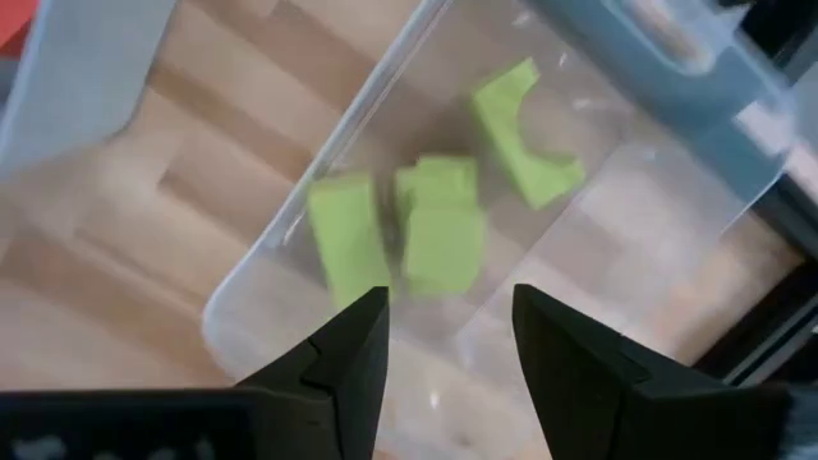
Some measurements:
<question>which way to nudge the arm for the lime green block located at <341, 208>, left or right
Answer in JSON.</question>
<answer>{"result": "left"}</answer>
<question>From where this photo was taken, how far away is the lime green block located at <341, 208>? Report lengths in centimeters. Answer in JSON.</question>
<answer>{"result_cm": 18.8}</answer>
